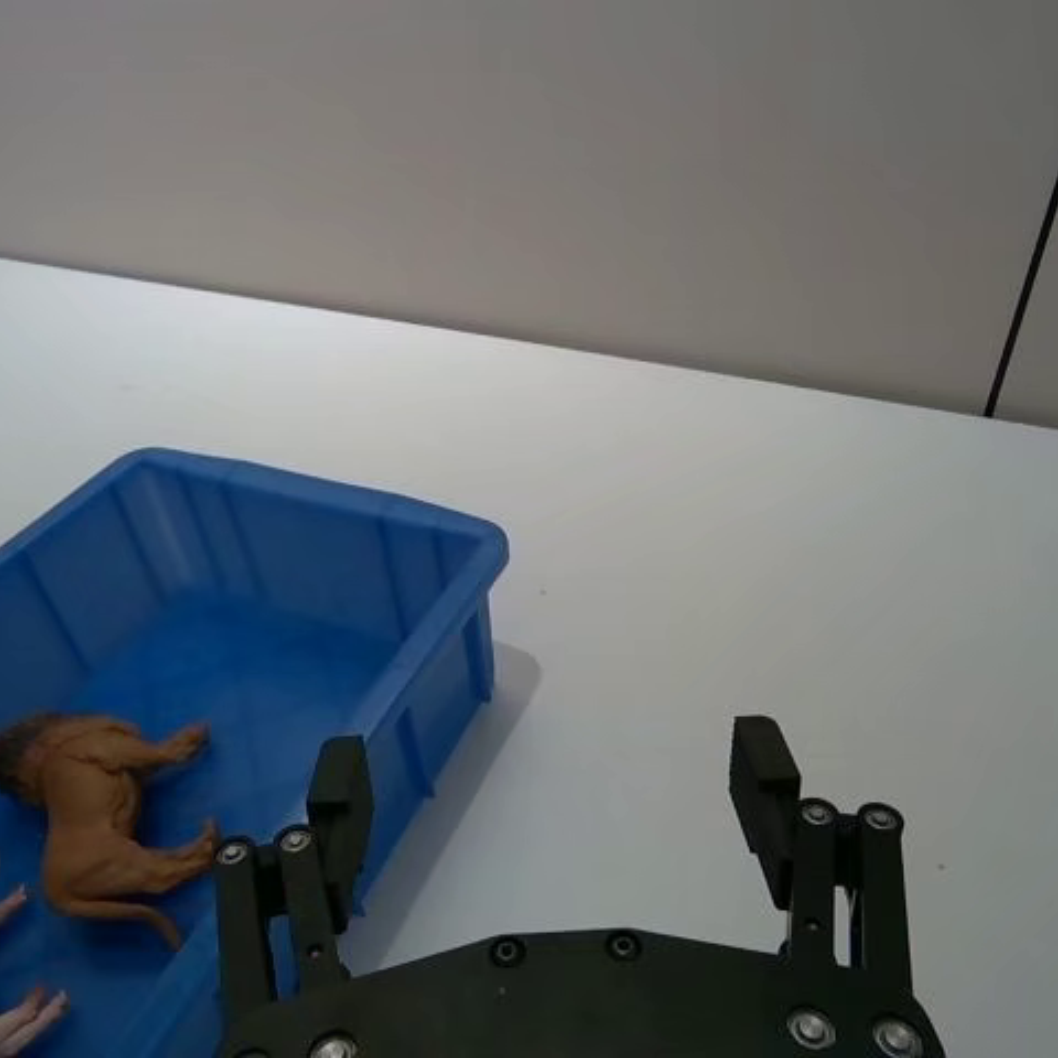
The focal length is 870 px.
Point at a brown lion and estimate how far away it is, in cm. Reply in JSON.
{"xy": [80, 770], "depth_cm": 28.3}
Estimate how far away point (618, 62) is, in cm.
45.6
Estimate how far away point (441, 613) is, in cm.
28.0
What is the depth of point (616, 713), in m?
0.33
